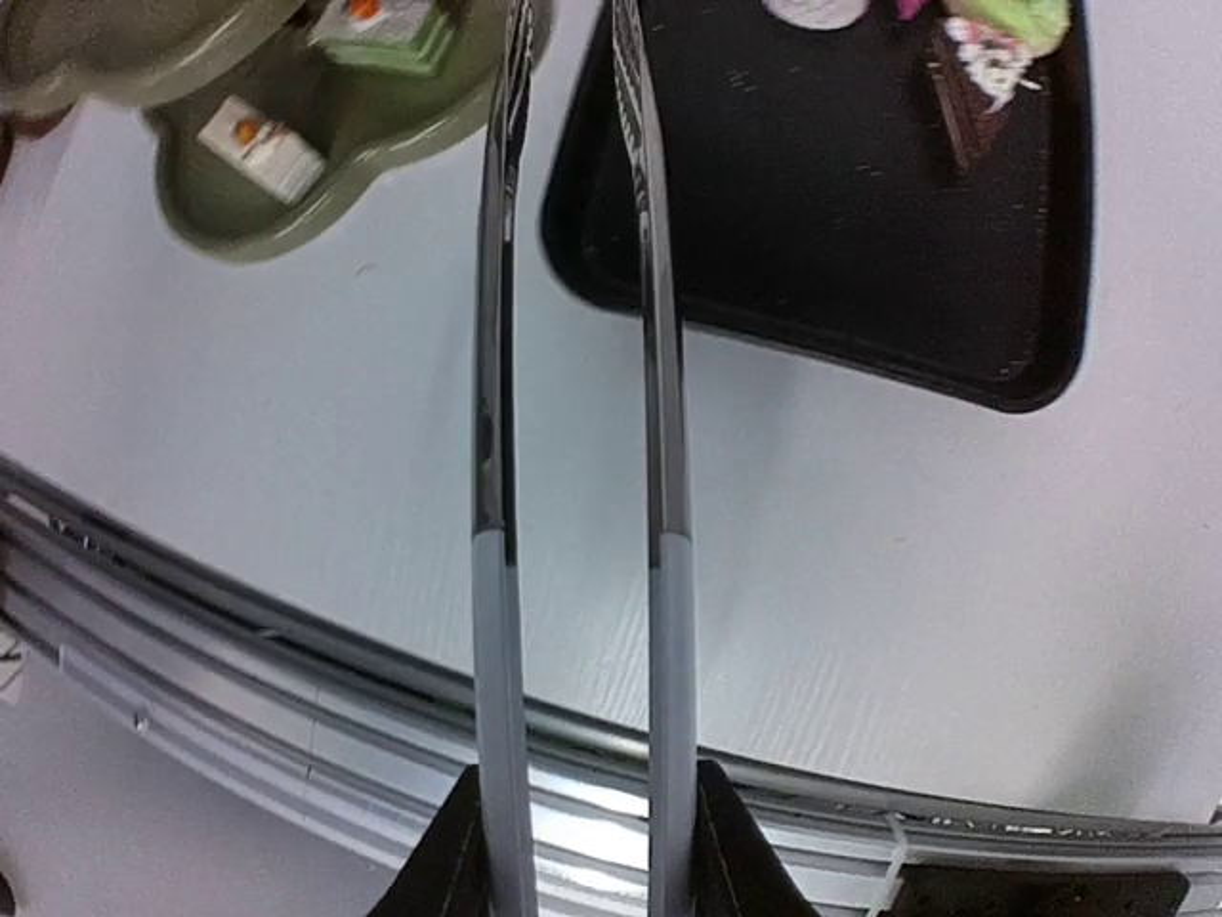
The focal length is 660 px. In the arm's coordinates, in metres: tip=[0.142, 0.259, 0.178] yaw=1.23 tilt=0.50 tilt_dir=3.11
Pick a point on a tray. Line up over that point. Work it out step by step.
Tray: pixel (821, 268)
Where the gripper would land: (663, 586)
Offset right in the image ~ 0.072 m
Offset up in the image ~ 0.135 m
Image right, in the arm's axes = (cos(yaw), sin(yaw)) = (cos(1.23), sin(1.23)) = (0.334, 0.942)
Image up, in the arm's axes = (-sin(yaw), cos(yaw)) = (-0.942, 0.334)
Move = offset right * image right + offset up * image up = 0.072 * (0.334, 0.942) + 0.135 * (-0.942, 0.334) = (-0.103, 0.113) m
New position = tip + move = (0.142, 0.259) + (-0.103, 0.113) = (0.039, 0.372) m
Distance to move = sqrt((-0.103)**2 + 0.113**2) = 0.153 m
Lined up to begin with (within 0.02 m)? 0.153 >= 0.02, so no
